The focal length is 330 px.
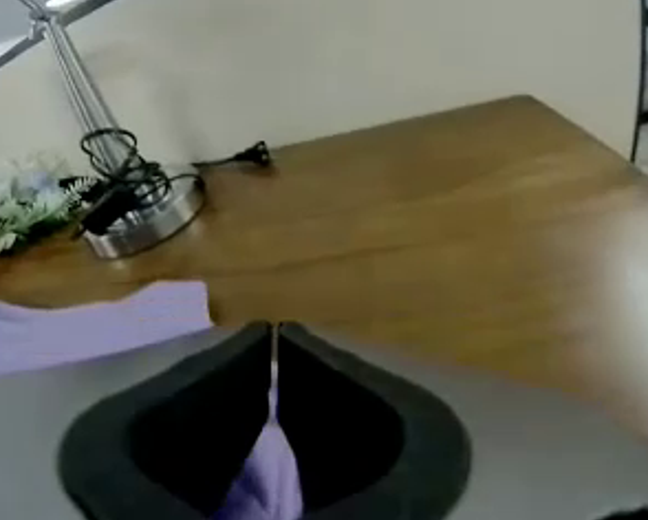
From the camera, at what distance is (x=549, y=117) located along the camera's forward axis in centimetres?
29.7

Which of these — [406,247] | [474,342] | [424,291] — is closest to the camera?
[474,342]

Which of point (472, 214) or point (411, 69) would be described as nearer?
point (472, 214)

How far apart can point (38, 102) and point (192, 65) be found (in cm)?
28.3

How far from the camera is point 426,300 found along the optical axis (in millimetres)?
195

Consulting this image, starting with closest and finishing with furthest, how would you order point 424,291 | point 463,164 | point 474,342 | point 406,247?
point 474,342 → point 424,291 → point 406,247 → point 463,164

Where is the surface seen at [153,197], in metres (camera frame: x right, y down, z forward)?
(-0.168, -0.056, 0.299)

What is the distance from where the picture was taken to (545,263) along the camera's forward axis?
7.36 inches

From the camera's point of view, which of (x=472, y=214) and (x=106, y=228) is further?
(x=106, y=228)

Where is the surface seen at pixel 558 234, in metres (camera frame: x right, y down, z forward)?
(0.151, -0.008, 0.198)

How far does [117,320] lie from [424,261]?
21.6 centimetres

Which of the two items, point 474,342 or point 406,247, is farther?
point 406,247

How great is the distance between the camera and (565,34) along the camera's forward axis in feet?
0.974

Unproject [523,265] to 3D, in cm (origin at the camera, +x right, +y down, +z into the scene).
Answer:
(11.8, 0.8, 19.1)

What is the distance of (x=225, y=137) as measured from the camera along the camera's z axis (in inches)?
15.59

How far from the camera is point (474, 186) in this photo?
0.838ft

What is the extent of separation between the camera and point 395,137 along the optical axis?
0.349m

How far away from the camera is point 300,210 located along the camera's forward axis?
11.47 inches

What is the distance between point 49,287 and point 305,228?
0.903 feet

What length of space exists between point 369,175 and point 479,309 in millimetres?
169

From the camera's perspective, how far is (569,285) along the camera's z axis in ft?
0.564

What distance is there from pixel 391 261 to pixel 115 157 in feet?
0.912

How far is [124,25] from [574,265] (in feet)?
1.639
